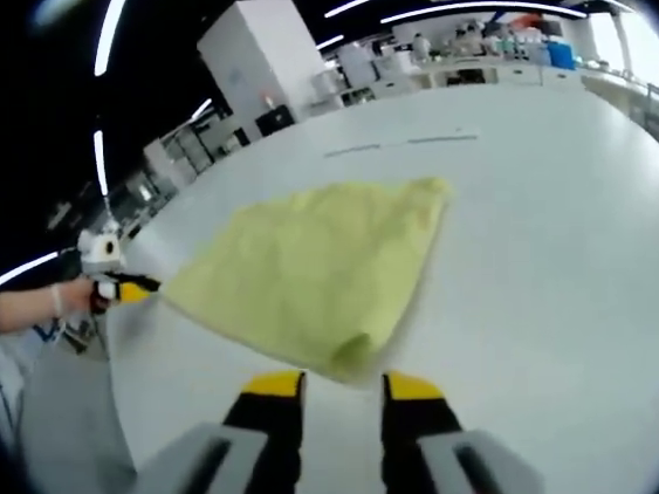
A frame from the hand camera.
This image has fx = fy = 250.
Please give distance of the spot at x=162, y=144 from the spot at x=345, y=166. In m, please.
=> ~6.71 meters
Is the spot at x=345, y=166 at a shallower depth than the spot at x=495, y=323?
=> no
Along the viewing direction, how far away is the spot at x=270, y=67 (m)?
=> ~2.21 meters
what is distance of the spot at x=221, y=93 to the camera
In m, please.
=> ~2.76 meters
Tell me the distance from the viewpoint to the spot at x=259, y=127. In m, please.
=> ~2.62 meters
